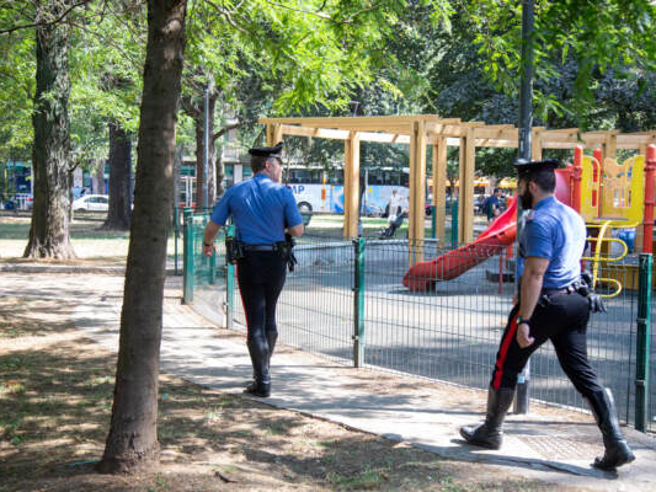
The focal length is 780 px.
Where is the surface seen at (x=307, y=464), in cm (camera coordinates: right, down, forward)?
(-12, 127, 449)

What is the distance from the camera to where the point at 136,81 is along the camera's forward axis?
21.6 metres

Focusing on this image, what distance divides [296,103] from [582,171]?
845 centimetres

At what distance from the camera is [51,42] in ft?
51.5

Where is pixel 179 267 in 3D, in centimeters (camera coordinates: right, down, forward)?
(-322, 47, 1682)

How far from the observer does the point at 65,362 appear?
7.18 metres

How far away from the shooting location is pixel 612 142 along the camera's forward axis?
20657 millimetres

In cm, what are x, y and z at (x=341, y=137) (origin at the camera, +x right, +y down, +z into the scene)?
(39, -313, 2228)

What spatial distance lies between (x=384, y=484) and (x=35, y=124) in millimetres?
14676

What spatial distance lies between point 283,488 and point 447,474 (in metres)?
0.94

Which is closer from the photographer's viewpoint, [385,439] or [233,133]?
[385,439]

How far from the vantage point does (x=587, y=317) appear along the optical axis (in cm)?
454

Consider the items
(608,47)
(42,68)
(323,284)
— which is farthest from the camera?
(42,68)

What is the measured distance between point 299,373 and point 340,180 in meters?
49.2

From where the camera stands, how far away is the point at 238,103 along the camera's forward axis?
2757 cm

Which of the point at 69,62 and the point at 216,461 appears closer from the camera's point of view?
the point at 216,461

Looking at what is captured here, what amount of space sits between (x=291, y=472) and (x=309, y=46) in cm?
615

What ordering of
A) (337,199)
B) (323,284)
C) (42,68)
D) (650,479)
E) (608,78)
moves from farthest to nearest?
(337,199) → (608,78) → (42,68) → (323,284) → (650,479)

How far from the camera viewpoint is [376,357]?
8066 mm

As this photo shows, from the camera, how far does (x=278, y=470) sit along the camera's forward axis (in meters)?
4.36

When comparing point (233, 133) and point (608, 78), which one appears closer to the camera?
point (608, 78)

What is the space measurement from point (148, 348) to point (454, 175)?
2442 inches

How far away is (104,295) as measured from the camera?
12.2 meters
